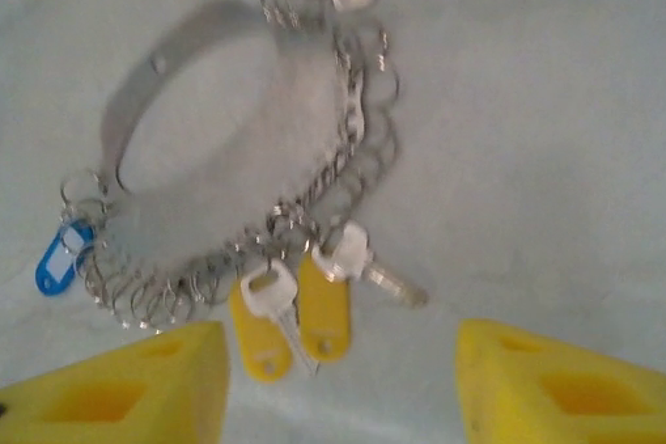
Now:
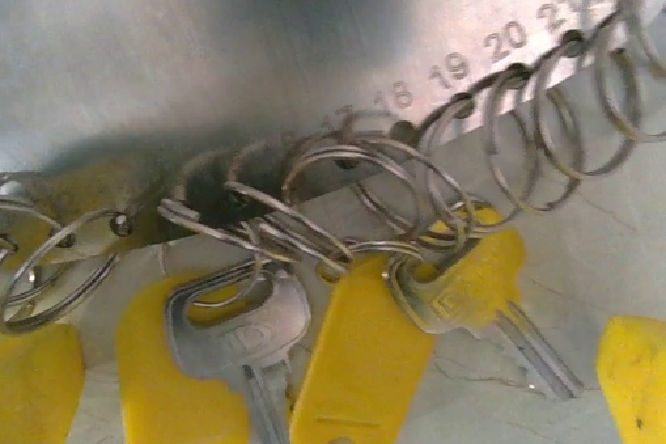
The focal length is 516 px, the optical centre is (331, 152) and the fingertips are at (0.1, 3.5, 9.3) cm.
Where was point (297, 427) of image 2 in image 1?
[304, 339]
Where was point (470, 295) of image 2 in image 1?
[349, 259]
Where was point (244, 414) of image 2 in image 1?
[282, 335]
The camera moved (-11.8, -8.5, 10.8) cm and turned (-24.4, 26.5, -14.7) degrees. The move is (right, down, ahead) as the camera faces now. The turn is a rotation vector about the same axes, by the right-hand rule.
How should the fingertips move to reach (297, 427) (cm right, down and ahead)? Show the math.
Match in image 1: (304, 339)
Lens distortion: small
With the camera's turn undone = (304, 339) rotated by (24.4, -26.5, 14.7) degrees = (23, 73)
Disparity in y = 73 - 427 = -354 px
Pixels from centre = 73 - 152 = -79 px
Depth = (focal length × move down - pixels from centre × move ahead) / disparity = (516 × (-8.5) - (-79) × 10.8) / (-354) = (-4386 - (-853.2)) / (-354) = -3532.8 / (-354) = 10.0 cm
Right of the camera = (x - centre x) × depth / focal length = (297 - 331) × 10.0 / 516 = -0.7 cm
Down from the camera = (y - centre y) × depth / focal length = (427 - 152) × 10.0 / 516 = 5.3 cm
From the fingertips = (right, down, depth) - fingertips = (-0.7, 5.3, 10.0) - (0.1, 3.5, 9.3) = (-0.8, 1.8, 0.7) cm
Between the fingers? no
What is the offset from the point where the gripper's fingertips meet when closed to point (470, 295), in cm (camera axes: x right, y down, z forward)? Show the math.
Match in image 1: (349, 259)
Lens distortion: small
With the camera's turn undone = (349, 259) rotated by (24.4, -26.5, 14.7) degrees = (93, 0)
Disparity in x = 93 - 470 = -377 px
Pixels from centre = 93 - 331 = -238 px
Depth = (focal length × move right - pixels from centre × move ahead) / disparity = (516 × (-11.8) - (-238) × 10.8) / (-377) = (-6088.8 - (-2570.4)) / (-377) = -3518.4 / (-377) = 9.3 cm
Right of the camera = (x - centre x) × depth / focal length = (470 - 331) × 9.3 / 516 = 2.5 cm
Down from the camera = (y - centre y) × depth / focal length = (295 - 152) × 9.3 / 516 = 2.6 cm
From the fingertips = (right, down, depth) - fingertips = (2.5, 2.6, 9.3) - (0.1, 3.5, 9.3) = (2.4, -0.9, 0.0) cm
Between the fingers? maybe
